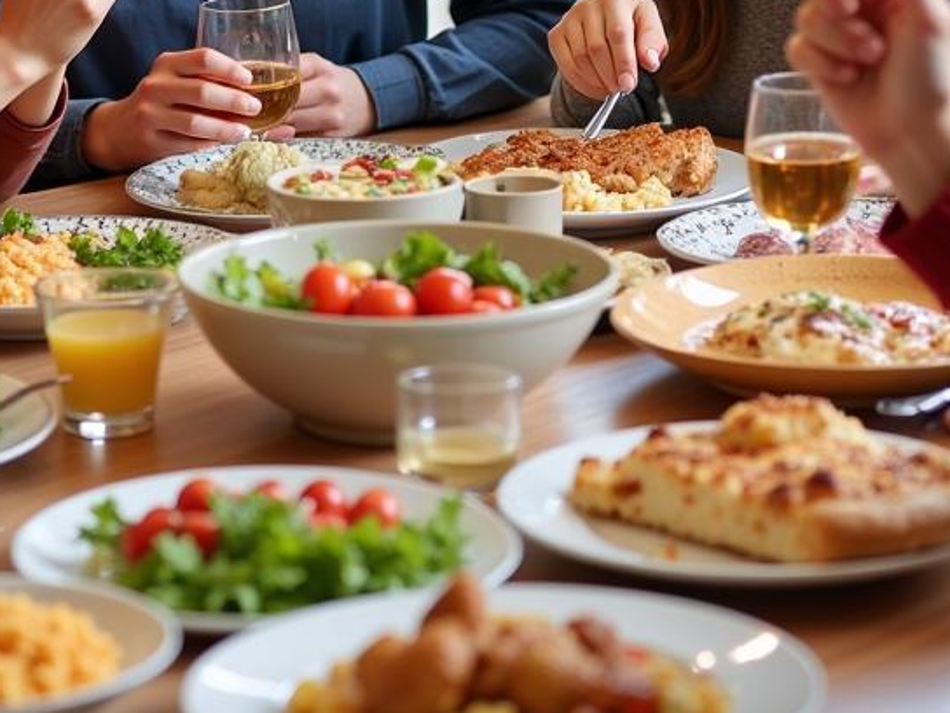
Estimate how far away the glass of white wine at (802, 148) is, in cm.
182.2
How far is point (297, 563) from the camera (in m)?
1.559
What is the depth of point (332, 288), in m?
1.735
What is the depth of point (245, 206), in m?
2.480
